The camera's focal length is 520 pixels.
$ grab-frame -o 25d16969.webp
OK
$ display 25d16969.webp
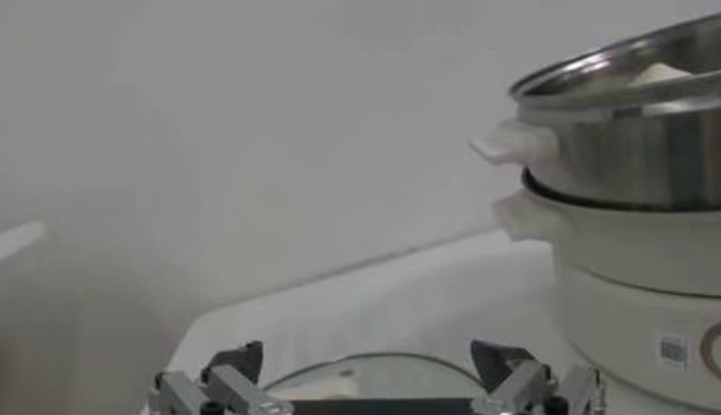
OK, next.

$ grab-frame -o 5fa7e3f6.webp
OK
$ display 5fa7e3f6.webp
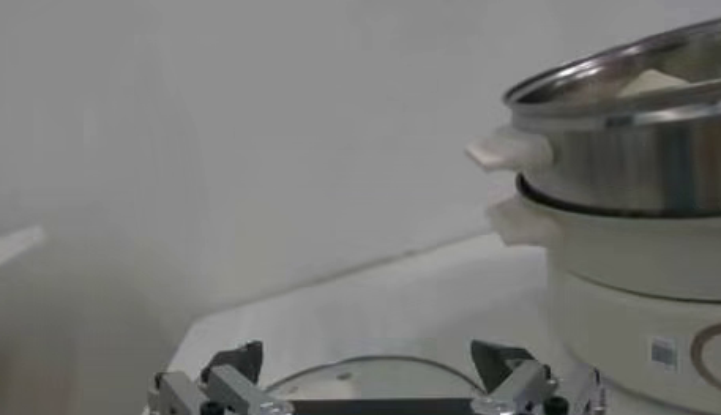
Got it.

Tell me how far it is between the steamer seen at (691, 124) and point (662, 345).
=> Approximately 14.6 cm.
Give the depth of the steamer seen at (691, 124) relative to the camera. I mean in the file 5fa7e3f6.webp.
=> Approximately 27.7 cm.
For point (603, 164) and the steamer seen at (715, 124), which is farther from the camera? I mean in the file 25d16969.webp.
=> Point (603, 164).
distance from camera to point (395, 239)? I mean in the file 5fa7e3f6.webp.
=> Approximately 75.4 cm.
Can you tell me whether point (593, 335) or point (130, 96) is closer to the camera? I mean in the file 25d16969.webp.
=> Point (593, 335).
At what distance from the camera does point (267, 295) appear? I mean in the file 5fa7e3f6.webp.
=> Approximately 76.2 cm.
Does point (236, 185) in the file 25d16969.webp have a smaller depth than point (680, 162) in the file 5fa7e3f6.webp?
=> No.
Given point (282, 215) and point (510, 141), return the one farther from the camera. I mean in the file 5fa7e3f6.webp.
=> Point (282, 215).
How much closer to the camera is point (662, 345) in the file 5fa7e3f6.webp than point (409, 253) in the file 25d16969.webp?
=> 41.1 cm.
